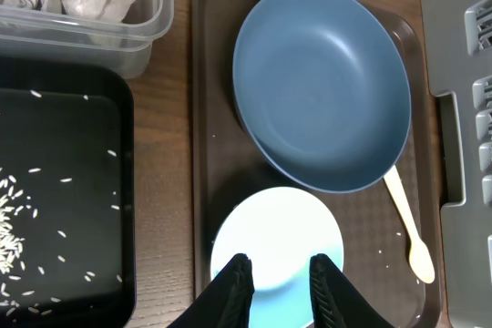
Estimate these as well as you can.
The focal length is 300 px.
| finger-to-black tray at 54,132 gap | 21.8 cm |
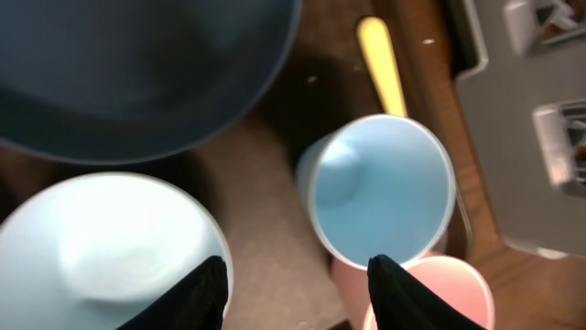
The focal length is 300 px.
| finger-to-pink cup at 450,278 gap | 12.4 cm |
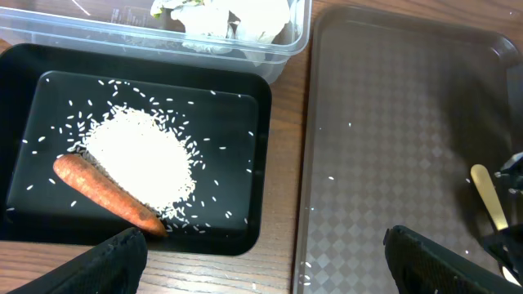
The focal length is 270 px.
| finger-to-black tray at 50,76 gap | 33.2 cm |
